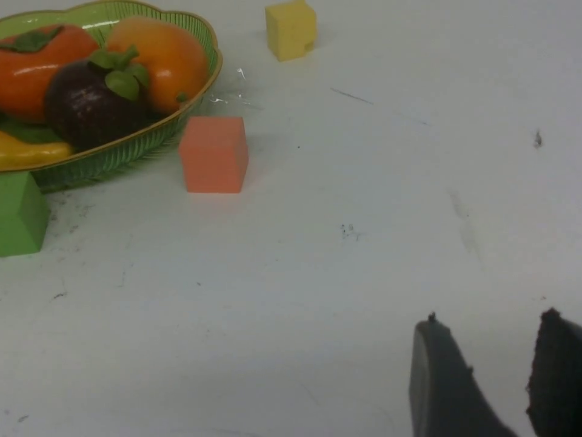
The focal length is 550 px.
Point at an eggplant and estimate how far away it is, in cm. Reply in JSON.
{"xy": [97, 90], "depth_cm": 36.4}
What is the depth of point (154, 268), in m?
0.33
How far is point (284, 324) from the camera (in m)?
0.29
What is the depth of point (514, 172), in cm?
37.4
